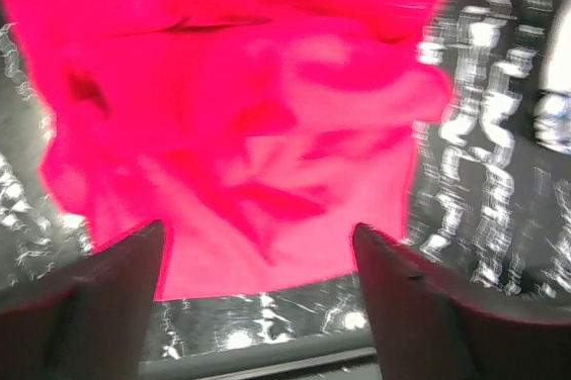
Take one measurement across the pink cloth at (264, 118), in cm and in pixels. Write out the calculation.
True span ≈ 22.2 cm
Edges: (57, 118), (439, 118)
Apparent span = 439 - 57 = 382 px
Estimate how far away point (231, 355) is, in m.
0.334
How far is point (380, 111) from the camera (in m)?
0.221
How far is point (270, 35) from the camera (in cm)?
19.9
